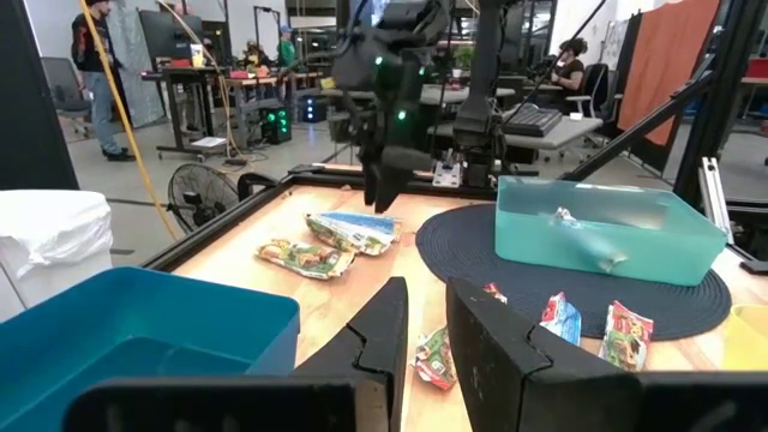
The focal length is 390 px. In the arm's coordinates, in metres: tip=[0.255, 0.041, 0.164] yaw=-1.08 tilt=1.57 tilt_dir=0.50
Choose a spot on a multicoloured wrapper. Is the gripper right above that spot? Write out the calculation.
Multicoloured wrapper: at (316, 262)
Going straight down, the gripper lands: below the image
Offset right in the image ≈ -0.094 m
Offset up in the image ≈ 0.323 m
Image right, in the arm's axes = (cos(yaw), sin(yaw)) = (cos(-1.08), sin(-1.08)) = (0.471, -0.882)
Image up, in the arm's axes = (-sin(yaw), cos(yaw)) = (0.882, 0.471)
Move = offset right · image right + offset up · image up = -0.094 · (0.471, -0.882) + 0.323 · (0.882, 0.471) = (0.241, 0.235) m
New position = tip + move = (0.255, 0.041) + (0.241, 0.235) = (0.496, 0.276) m
Distance to move = √(0.241² + 0.235²) = 0.337 m
Lined up (within 0.02 m)? 0.337 ≥ 0.02, so no
